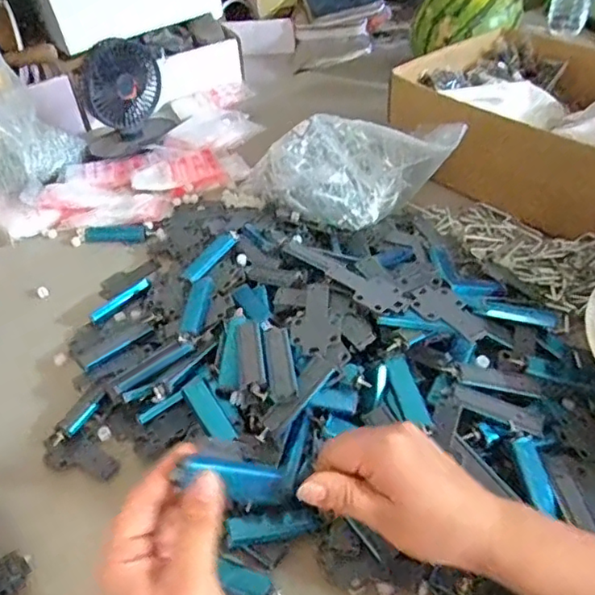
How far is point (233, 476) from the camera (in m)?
0.340
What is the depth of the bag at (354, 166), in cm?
73.4
